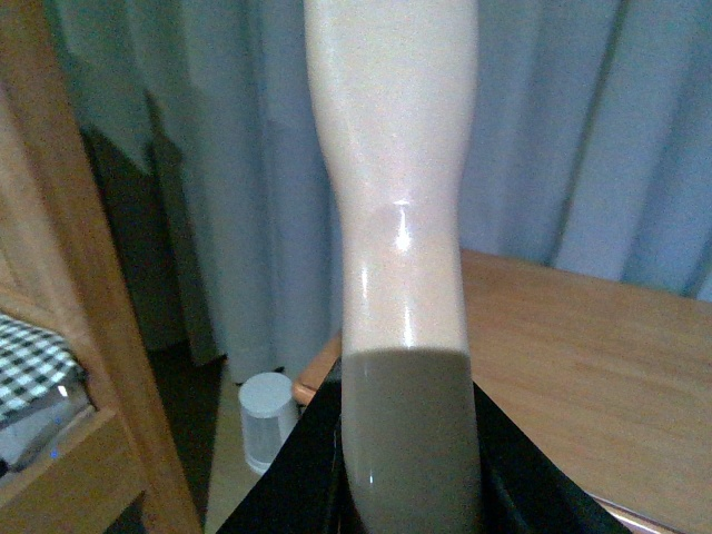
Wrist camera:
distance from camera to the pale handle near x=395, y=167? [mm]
roughly 82 mm

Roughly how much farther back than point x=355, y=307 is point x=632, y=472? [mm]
roughly 315 mm

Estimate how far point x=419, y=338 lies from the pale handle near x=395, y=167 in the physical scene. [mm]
roughly 32 mm

